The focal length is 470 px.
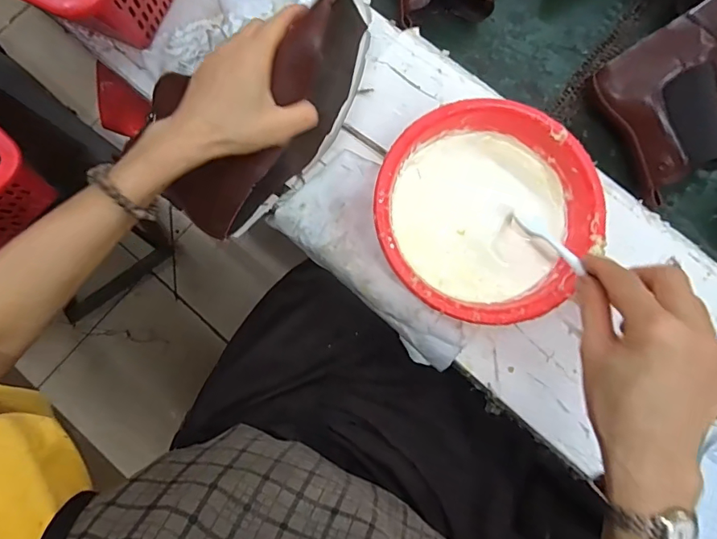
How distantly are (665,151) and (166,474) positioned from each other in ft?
1.650

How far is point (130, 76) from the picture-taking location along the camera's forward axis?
48.8cm

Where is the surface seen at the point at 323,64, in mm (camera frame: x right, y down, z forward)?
(-33, -190, 419)

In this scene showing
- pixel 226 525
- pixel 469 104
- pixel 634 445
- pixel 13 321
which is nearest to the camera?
pixel 226 525

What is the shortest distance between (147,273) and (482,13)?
1023 millimetres

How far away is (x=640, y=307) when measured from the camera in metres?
0.302

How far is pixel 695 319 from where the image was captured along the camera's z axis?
29.5 cm

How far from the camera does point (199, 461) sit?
0.275 metres

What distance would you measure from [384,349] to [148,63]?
404mm

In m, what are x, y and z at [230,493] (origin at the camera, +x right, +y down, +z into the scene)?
(-0.066, 0.113, 0.256)

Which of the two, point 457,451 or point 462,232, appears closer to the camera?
point 462,232

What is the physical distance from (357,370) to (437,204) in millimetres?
203

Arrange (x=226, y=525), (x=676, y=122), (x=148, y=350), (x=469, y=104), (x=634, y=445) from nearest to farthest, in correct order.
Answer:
(x=226, y=525) < (x=634, y=445) < (x=469, y=104) < (x=676, y=122) < (x=148, y=350)

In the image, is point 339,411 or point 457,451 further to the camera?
point 457,451

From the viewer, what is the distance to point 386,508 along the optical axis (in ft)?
1.042

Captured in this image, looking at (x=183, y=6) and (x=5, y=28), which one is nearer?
(x=183, y=6)

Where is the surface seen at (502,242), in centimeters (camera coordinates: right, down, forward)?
(13.3, -2.7, 44.0)

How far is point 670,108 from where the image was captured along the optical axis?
453 millimetres

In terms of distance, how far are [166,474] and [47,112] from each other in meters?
0.609

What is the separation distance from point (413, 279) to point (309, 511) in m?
0.192

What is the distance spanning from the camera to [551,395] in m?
0.467

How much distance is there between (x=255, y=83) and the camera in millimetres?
359

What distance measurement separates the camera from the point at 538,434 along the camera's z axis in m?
0.466
